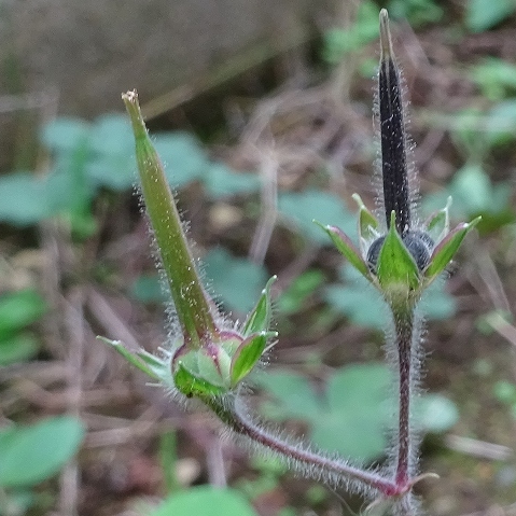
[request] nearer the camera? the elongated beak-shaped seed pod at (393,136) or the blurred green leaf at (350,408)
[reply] elongated beak-shaped seed pod
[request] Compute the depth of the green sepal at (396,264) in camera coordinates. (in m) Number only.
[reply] 0.092
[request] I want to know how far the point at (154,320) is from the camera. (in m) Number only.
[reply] 0.196
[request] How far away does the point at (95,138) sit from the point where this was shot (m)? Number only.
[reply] 0.199
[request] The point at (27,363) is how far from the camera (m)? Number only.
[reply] 0.190
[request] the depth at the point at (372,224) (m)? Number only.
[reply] 0.097
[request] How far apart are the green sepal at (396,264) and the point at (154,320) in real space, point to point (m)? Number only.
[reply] 0.107
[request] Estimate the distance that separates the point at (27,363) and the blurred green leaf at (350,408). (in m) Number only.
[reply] 0.061
